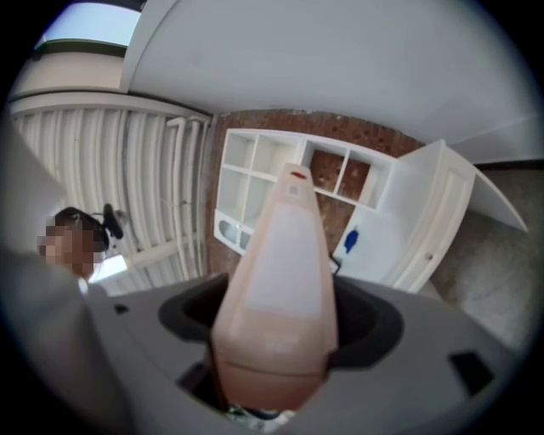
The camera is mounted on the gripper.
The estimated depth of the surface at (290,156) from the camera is 932 mm.
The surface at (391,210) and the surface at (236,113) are 1570 mm apart.
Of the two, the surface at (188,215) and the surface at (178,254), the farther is the surface at (178,254).
